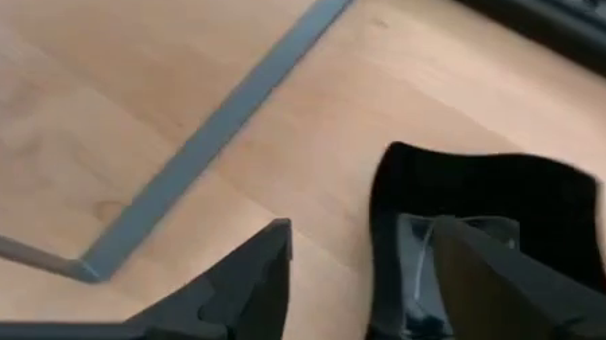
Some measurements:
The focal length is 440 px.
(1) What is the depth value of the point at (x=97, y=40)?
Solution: Around 9.3 in.
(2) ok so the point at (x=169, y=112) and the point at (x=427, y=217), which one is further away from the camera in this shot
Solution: Probably the point at (x=169, y=112).
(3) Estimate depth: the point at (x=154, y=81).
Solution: 8.9 in from the camera.
